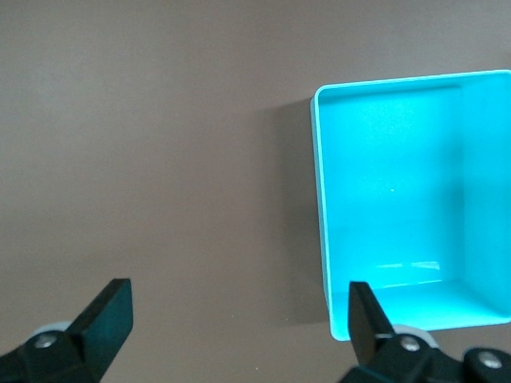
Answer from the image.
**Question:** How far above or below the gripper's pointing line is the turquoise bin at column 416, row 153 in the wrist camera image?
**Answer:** up by 0.019 m

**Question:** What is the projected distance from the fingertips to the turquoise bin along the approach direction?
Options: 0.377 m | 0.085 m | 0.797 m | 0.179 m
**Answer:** 0.377 m

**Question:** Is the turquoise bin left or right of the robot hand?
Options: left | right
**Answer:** right

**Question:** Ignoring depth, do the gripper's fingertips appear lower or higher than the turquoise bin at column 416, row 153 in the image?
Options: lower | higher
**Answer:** lower

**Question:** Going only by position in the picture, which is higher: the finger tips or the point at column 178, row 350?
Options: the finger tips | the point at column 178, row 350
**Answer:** the finger tips

